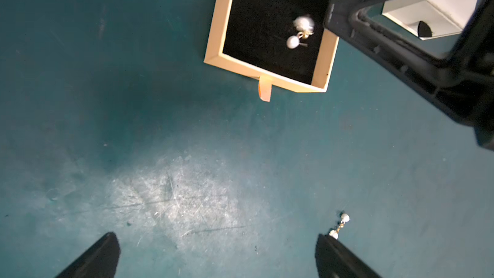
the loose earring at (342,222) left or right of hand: right
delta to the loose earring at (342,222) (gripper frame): 5.5 inches right, 3.9 inches down and 4.0 inches forward
